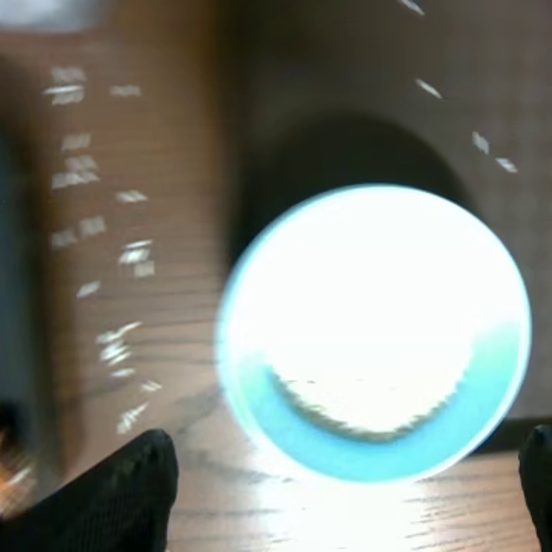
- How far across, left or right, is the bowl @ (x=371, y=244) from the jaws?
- Right 0.9 centimeters
